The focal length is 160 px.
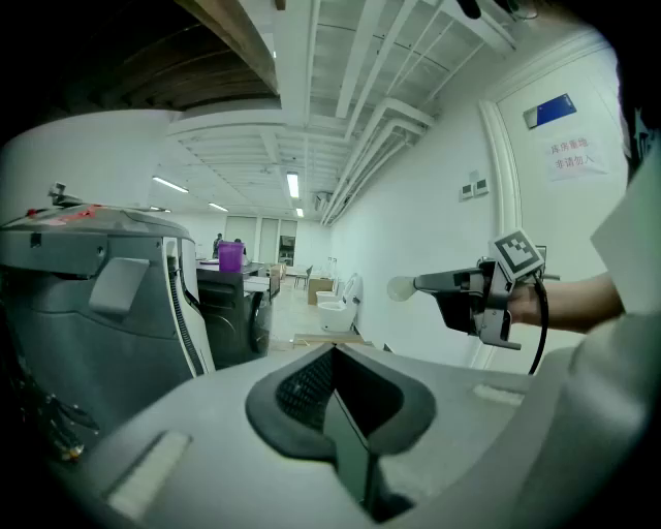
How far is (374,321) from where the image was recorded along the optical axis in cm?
196.9

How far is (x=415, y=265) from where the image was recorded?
132.5 cm

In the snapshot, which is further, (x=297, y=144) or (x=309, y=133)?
(x=297, y=144)

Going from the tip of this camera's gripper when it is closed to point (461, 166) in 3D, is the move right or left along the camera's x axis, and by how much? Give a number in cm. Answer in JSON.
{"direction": "right", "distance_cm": 90.1}

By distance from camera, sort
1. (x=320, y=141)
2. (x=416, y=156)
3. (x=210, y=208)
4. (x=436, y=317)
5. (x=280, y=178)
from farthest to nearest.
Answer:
1. (x=210, y=208)
2. (x=280, y=178)
3. (x=320, y=141)
4. (x=416, y=156)
5. (x=436, y=317)

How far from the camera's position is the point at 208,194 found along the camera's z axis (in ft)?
12.576

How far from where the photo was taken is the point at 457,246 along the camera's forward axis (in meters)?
0.896

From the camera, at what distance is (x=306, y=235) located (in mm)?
4857

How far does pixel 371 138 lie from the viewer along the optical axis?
1.394 m

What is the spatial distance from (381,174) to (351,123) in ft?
3.355

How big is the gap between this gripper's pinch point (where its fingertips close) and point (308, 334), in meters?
2.450

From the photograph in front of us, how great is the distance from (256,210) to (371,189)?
3.701 m

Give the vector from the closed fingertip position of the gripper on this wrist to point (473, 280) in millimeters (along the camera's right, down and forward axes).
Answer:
(190, -34, 64)

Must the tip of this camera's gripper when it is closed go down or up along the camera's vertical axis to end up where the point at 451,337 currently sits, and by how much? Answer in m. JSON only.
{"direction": "down", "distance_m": 0.430}

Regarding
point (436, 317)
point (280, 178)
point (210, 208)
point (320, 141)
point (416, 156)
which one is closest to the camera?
point (436, 317)

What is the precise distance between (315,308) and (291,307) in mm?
533

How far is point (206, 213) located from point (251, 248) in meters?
1.987

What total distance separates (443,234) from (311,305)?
3.147 metres

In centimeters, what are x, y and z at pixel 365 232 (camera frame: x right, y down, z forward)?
(55.4, -56.4, 254.4)

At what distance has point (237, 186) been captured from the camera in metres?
3.596

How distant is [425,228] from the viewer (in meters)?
1.222

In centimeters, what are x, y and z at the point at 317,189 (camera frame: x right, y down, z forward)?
(-36.6, -196.1, 371.2)

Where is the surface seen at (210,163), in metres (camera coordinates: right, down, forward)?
(-2.477, -2.098, 2.344)

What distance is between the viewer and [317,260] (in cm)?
495.4

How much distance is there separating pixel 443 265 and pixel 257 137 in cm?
286.5

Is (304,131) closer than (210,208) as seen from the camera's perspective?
Yes
